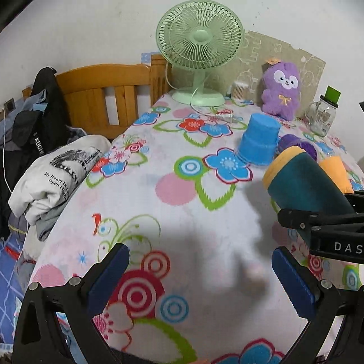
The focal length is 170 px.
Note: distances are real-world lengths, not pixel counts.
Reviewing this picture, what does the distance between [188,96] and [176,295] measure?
0.501m

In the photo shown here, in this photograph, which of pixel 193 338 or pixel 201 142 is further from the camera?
pixel 201 142

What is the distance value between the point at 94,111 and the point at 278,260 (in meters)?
0.868

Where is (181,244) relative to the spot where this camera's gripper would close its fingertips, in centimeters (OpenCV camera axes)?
(-1.4, 2.3, 5.2)

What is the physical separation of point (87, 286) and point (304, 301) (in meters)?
0.105

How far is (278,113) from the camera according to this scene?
486 millimetres

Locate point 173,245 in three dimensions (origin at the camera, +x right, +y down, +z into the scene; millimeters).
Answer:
(-10, 69, 177)

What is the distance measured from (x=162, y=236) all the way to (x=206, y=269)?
62 millimetres

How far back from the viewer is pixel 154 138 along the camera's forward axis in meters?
0.329

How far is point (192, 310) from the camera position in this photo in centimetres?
12.8

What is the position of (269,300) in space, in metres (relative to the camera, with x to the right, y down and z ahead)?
(0.087, 0.121, 0.130)

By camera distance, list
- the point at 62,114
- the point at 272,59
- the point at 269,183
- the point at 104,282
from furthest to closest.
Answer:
the point at 62,114 > the point at 272,59 > the point at 269,183 > the point at 104,282

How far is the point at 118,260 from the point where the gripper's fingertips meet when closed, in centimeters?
6.3

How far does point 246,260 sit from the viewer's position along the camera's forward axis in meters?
0.165

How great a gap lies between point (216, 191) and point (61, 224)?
0.730 ft

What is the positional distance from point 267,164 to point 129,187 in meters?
0.228

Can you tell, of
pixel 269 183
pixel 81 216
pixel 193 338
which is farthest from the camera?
pixel 81 216

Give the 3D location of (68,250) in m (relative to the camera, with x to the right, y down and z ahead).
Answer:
(-0.138, 0.077, 0.161)

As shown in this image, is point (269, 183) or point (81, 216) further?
point (81, 216)

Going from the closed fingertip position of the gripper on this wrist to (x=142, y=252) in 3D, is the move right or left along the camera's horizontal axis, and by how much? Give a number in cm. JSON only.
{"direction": "left", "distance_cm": 5.7}

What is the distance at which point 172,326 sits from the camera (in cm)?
11.6

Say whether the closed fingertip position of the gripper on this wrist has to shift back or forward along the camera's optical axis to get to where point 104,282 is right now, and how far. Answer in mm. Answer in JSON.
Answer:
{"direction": "back", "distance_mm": 53}

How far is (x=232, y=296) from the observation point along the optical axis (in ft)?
0.448

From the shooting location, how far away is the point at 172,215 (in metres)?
0.206

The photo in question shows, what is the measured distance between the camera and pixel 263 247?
17.5 cm

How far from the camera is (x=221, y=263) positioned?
0.536ft
